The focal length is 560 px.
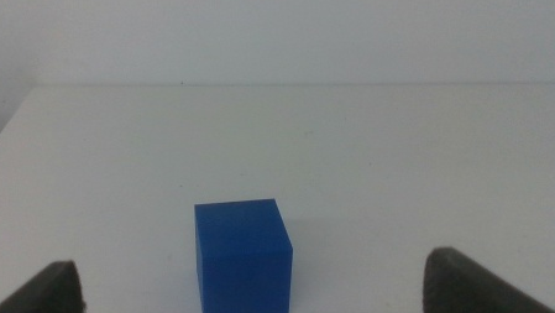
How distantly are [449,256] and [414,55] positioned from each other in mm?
557

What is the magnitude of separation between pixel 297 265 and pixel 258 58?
1.012 ft

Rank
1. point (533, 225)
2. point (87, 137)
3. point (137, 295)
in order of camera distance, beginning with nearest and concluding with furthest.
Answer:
point (137, 295)
point (533, 225)
point (87, 137)

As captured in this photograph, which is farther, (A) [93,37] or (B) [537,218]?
(A) [93,37]

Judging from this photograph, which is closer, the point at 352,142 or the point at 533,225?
the point at 533,225

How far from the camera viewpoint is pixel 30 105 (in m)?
0.592

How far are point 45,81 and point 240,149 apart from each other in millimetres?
261

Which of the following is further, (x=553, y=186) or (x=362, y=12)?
(x=362, y=12)

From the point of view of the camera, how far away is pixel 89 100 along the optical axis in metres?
0.604

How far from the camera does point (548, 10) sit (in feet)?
2.059

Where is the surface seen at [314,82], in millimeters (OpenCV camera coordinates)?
(42, -85, 646)

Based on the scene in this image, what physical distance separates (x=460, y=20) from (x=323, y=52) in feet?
0.493

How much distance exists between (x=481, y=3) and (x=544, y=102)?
0.415 ft

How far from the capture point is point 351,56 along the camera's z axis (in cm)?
63.3

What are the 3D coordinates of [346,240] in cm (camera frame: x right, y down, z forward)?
(4.9, 6.0, 40.5)

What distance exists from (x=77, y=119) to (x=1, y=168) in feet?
0.353

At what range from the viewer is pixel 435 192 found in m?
0.464

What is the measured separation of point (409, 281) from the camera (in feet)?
1.213

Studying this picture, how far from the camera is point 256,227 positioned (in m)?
0.325

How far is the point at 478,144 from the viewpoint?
53.8cm

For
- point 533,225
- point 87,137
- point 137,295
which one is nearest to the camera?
point 137,295

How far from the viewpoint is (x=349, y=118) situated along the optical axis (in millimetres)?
581

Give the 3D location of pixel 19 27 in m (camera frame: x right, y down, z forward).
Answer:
(-0.277, -0.138, 0.585)
